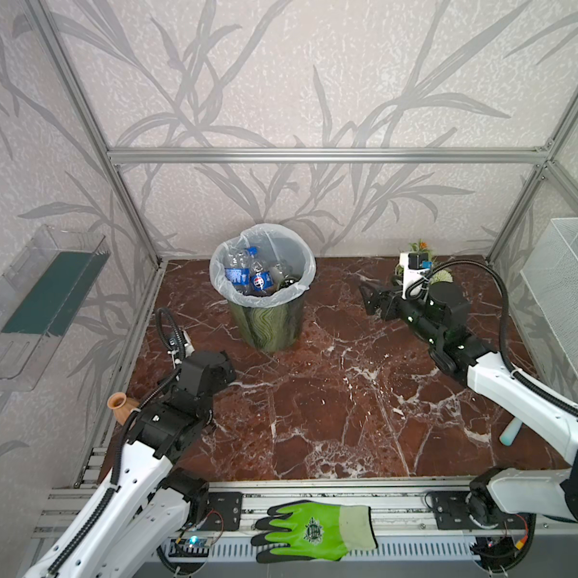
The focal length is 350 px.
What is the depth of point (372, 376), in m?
0.954
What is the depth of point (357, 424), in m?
0.870
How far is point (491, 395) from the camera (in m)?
0.555
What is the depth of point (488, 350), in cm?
59.0
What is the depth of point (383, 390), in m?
0.927
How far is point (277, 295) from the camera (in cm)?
79.3
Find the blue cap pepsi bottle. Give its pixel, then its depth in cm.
(261, 281), 91.7 cm
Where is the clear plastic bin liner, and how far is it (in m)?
(274, 243), 0.946 m
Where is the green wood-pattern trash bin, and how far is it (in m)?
(273, 329), 0.904 m
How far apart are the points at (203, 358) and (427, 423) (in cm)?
59.0
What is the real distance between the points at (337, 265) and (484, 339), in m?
0.508
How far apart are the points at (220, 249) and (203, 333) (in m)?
0.286
